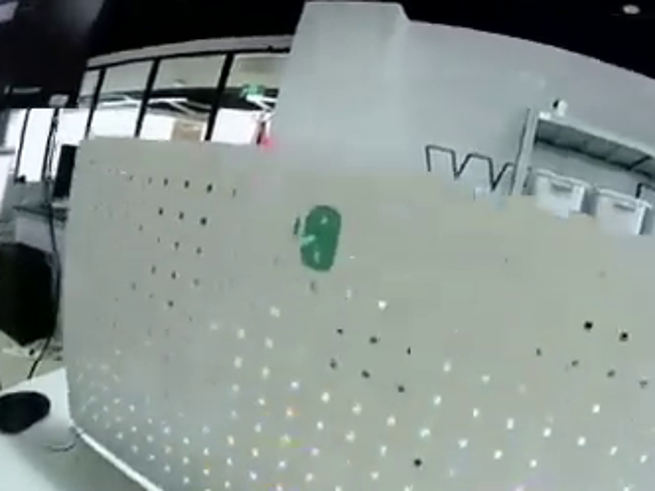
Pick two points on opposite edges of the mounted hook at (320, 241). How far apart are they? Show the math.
True size: about 4.3 cm
Edge pixels: (320, 206), (320, 271)
Apparent size = 271 - 206 = 65 px
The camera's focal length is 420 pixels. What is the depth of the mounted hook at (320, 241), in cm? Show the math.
Distance = focal length * true size / apparent size = 420 * 4.3 / 65 = 27.8 cm
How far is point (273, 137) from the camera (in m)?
2.739
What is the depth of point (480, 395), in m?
0.256
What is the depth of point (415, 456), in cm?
27.8
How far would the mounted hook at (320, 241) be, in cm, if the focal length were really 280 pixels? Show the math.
Distance = focal length * true size / apparent size = 280 * 4.3 / 65 = 18.5 cm
